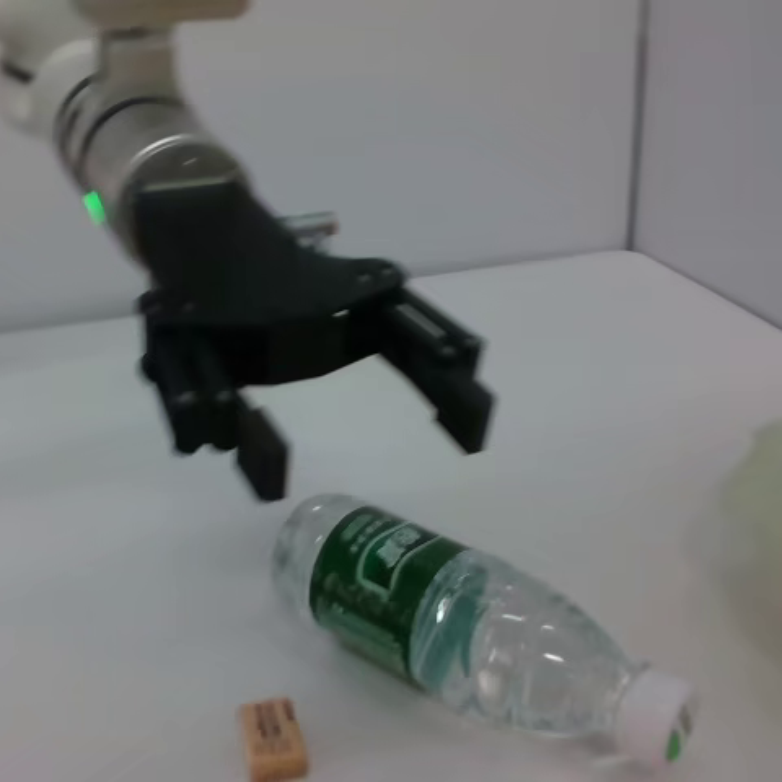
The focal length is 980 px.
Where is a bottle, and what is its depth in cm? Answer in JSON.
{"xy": [440, 611], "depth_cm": 38.7}
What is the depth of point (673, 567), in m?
0.484
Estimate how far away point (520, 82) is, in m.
0.830
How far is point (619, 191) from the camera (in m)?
0.887
